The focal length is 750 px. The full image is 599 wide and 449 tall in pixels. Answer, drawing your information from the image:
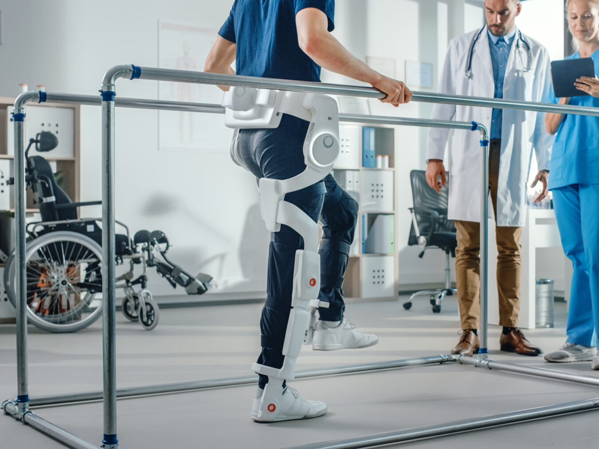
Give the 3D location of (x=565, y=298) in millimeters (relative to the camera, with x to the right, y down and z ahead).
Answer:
(1786, 494, 4985)

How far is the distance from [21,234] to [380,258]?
11.4ft

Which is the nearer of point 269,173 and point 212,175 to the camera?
point 269,173

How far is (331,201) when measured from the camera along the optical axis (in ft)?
7.43

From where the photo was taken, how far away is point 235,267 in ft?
17.1

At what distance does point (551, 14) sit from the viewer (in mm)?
5786

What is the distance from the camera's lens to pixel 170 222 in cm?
500

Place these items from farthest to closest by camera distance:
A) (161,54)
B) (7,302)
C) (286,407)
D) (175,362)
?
(161,54)
(7,302)
(175,362)
(286,407)

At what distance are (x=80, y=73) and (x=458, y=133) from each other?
2633mm

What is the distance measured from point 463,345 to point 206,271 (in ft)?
8.24

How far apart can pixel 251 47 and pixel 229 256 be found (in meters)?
3.37

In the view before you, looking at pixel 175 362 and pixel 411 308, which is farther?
pixel 411 308

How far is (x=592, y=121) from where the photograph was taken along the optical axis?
2732 mm

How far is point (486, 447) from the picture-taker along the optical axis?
1727mm

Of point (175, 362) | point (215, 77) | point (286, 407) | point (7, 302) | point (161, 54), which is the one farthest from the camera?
point (161, 54)

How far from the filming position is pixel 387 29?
19.2 feet

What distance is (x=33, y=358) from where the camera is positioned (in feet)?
10.1

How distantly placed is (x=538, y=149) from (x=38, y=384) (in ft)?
6.95

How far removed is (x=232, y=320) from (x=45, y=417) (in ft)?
7.28

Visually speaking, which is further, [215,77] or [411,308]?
[411,308]

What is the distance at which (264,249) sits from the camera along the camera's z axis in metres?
5.29

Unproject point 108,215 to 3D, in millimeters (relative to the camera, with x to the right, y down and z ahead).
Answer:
(-385, -19, 1543)

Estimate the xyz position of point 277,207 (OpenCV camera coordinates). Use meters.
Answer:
(-0.05, -0.04, 1.83)
